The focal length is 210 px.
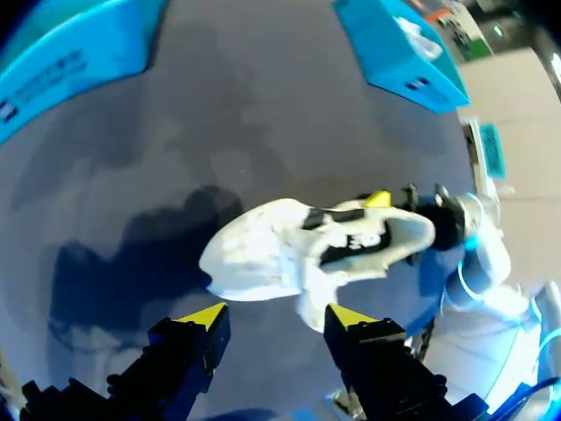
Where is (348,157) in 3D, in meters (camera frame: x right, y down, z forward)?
(0.112, -0.089, 0.324)

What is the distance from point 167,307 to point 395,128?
1.709 feet

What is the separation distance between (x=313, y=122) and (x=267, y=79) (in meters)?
0.097

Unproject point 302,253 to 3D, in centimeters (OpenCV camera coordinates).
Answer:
(2.1, 4.0, 19.4)

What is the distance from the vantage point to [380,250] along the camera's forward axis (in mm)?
283

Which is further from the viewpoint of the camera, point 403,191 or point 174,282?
point 403,191

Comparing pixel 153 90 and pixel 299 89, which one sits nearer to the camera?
pixel 153 90

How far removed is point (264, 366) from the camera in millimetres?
263

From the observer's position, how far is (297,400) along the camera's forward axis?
28.3cm

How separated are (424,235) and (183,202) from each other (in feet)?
1.013

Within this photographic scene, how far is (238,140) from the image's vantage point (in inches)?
10.14

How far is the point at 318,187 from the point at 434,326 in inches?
102.37

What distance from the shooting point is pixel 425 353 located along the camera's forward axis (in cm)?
166.5

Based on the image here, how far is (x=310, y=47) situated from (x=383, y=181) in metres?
0.293

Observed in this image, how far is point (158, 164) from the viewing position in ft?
0.719

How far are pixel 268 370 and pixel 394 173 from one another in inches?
16.81

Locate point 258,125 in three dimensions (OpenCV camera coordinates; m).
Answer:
(-0.029, -0.116, 0.267)

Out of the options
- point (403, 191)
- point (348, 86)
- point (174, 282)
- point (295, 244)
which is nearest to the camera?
point (295, 244)

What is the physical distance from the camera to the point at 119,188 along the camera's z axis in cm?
19.9

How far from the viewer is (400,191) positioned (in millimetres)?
377

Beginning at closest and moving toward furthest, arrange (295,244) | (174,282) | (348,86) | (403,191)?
(295,244), (174,282), (348,86), (403,191)

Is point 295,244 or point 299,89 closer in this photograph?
point 295,244

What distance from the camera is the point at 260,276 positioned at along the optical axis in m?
0.202
